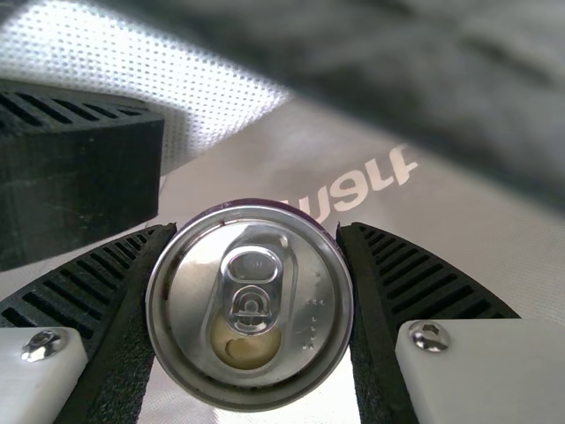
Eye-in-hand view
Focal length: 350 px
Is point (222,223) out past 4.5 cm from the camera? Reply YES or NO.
YES.

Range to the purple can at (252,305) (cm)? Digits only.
9.0

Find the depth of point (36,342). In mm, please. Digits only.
63

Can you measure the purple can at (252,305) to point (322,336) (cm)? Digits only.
2.1

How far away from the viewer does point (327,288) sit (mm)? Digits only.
93

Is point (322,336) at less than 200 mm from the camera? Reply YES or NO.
YES.

